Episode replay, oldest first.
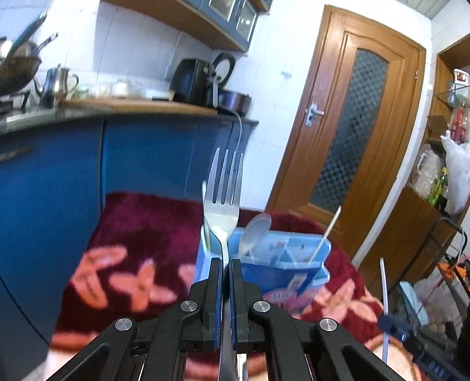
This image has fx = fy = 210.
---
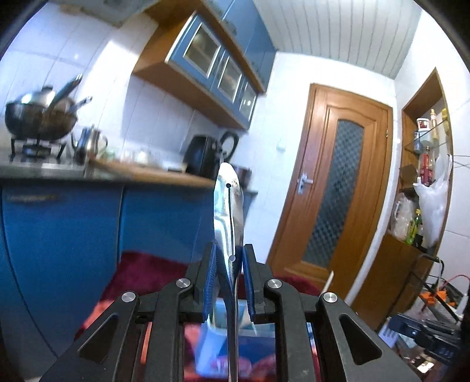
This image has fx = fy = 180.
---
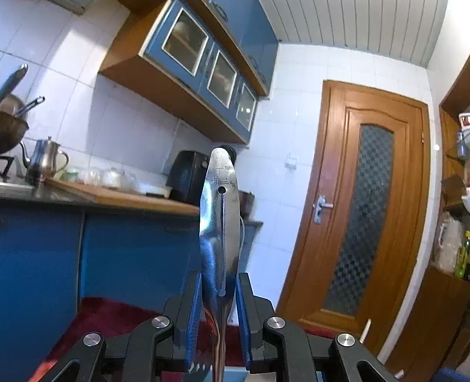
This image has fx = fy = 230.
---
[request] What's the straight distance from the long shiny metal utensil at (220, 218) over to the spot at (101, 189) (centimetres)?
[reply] 66.4 centimetres
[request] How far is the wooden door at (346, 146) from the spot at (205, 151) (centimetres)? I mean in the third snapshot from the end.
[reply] 98.3 centimetres
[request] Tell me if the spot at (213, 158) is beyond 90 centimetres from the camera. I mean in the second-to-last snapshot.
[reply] Yes
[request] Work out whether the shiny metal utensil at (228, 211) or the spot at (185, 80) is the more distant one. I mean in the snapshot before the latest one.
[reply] The spot at (185, 80)
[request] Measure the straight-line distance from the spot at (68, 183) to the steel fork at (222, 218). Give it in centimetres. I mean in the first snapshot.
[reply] 48.5 centimetres
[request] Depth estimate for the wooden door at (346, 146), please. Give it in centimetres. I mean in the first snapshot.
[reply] 133.2 centimetres
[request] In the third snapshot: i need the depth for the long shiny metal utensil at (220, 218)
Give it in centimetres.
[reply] 12.3 centimetres
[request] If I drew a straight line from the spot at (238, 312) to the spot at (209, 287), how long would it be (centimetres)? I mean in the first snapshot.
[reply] 2.1 centimetres
